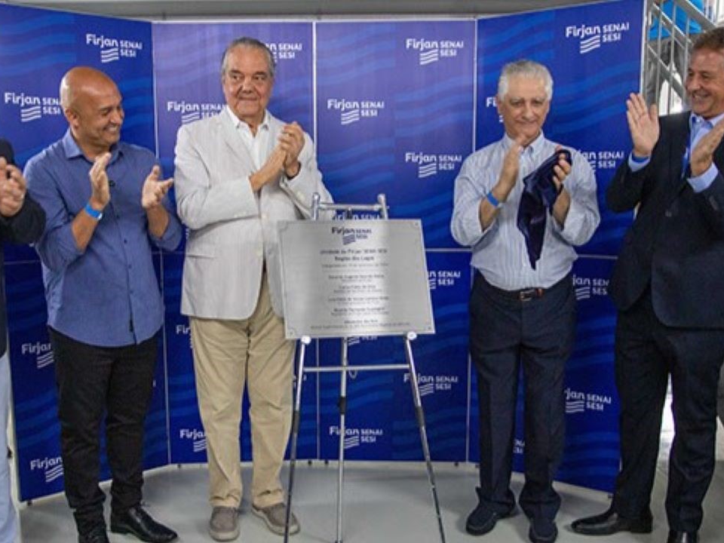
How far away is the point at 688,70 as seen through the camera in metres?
2.38

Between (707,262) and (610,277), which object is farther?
(610,277)

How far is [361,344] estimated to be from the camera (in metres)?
3.45

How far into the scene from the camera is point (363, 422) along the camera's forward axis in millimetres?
3487

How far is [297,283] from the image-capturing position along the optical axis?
2.36 meters

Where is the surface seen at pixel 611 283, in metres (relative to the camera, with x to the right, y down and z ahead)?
(0.97, 0.05, 2.66)

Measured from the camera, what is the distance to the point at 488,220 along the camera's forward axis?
2563mm

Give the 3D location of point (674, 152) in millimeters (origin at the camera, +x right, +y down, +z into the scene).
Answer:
(1115, -425, 2462)

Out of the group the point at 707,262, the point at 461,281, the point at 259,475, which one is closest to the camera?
the point at 707,262

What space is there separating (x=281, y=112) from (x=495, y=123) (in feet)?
3.39

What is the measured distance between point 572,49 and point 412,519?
2203 millimetres

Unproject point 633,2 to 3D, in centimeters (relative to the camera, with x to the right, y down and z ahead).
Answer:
(113, -113, 287)

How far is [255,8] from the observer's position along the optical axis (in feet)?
25.6

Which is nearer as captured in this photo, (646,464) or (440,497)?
(646,464)

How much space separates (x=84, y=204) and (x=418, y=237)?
4.04ft

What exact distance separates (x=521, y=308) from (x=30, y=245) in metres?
2.10

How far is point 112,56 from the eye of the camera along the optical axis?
3.01 m

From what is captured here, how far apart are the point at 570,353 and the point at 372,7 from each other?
629 cm

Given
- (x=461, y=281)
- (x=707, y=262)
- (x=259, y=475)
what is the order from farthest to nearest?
(x=461, y=281) > (x=259, y=475) > (x=707, y=262)

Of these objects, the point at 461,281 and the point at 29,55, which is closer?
the point at 29,55

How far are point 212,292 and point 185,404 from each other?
1.07 meters

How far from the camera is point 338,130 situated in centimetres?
328

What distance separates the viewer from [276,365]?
2746 millimetres
